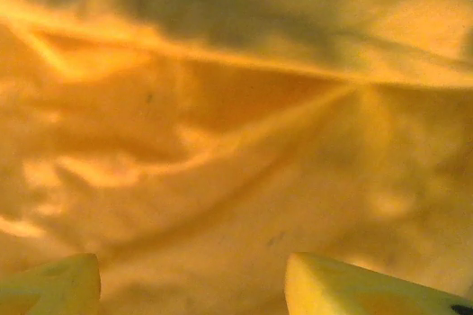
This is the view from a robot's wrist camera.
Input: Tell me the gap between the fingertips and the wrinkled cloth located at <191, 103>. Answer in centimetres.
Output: 8.9 cm.
